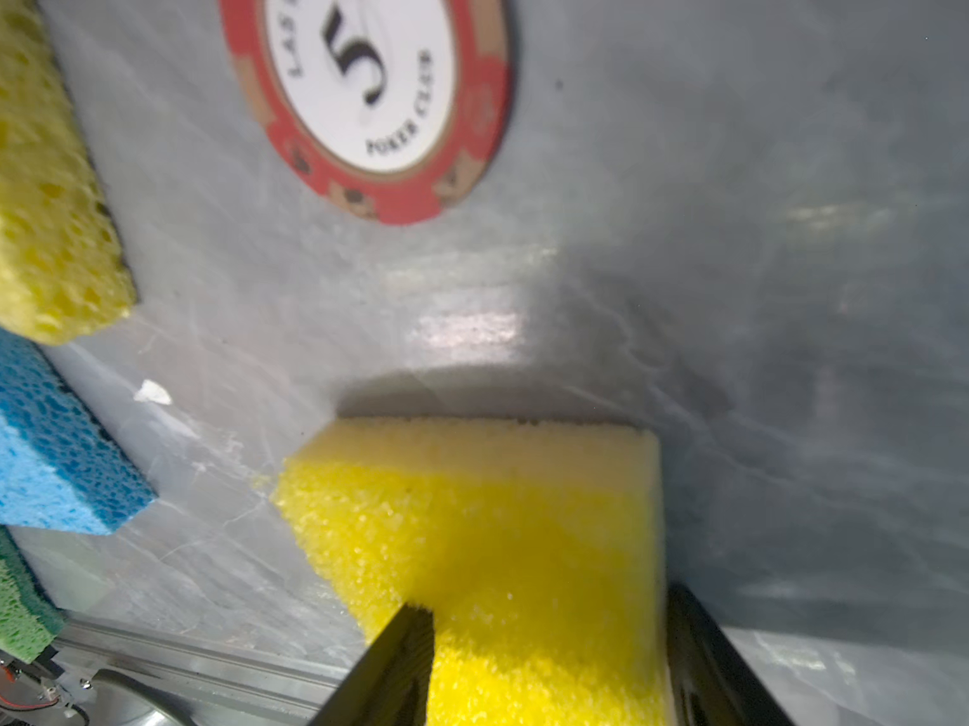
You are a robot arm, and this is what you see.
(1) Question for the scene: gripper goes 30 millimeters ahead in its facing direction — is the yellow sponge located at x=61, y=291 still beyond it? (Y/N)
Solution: N.
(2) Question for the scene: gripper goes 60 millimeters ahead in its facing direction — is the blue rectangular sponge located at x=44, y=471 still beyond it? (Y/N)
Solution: N.
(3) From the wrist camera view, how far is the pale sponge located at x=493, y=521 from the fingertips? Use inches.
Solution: Close to 1.6 inches.
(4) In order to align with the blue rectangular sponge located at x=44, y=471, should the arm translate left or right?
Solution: Left, as far as I can tell.
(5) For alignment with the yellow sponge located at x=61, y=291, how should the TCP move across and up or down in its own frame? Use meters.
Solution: Go 0.088 meters to the left and 0.064 meters up.
